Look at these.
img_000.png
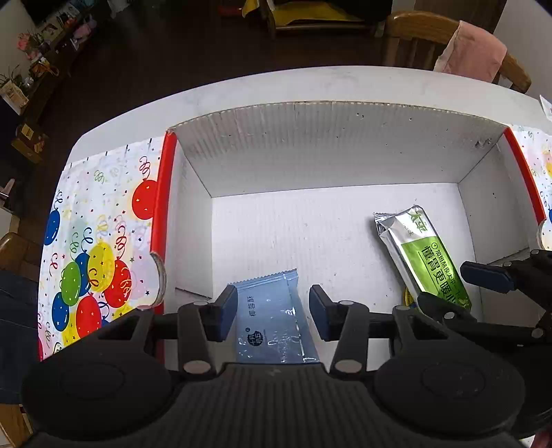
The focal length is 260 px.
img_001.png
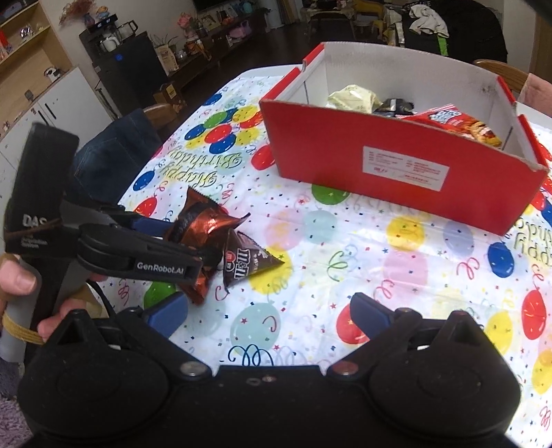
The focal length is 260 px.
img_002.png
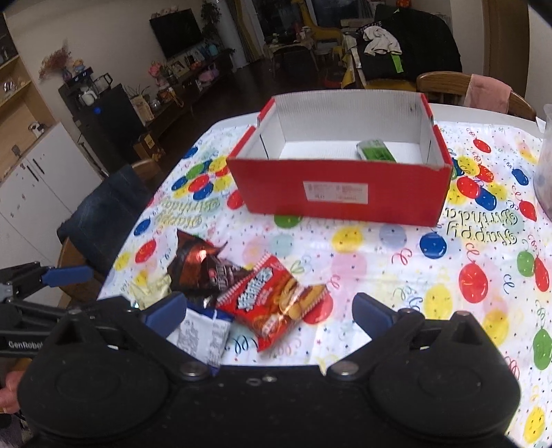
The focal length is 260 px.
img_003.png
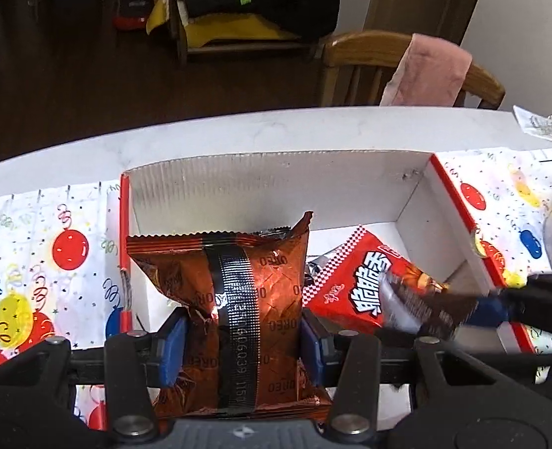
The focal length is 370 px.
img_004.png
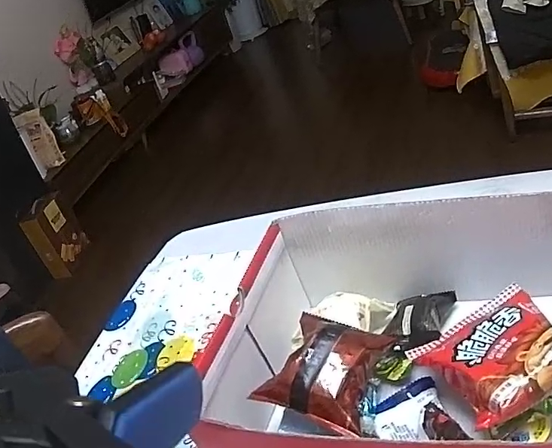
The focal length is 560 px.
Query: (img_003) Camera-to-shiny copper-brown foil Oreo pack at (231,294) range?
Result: 5.1 inches
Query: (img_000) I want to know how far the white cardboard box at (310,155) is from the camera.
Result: 7.8 inches
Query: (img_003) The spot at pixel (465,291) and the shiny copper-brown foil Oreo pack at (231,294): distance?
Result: 9.7 inches
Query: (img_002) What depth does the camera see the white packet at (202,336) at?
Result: 10.2 inches
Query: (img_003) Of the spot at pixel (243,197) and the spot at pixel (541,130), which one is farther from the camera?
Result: The spot at pixel (541,130)
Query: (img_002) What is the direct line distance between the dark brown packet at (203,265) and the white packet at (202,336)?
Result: 3.5 inches
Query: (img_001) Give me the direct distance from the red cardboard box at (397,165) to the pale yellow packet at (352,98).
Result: 6.1 inches
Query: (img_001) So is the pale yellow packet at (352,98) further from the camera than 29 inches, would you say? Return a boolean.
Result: False
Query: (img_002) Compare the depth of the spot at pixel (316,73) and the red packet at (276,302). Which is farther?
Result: The spot at pixel (316,73)
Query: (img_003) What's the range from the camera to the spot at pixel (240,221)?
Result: 13.6 inches
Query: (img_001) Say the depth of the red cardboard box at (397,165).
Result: 8.1 inches
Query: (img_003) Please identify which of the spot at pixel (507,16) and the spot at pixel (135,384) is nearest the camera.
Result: The spot at pixel (135,384)
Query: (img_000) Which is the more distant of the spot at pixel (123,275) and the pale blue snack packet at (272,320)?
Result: The spot at pixel (123,275)
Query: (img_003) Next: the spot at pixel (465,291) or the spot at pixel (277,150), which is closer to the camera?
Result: The spot at pixel (465,291)
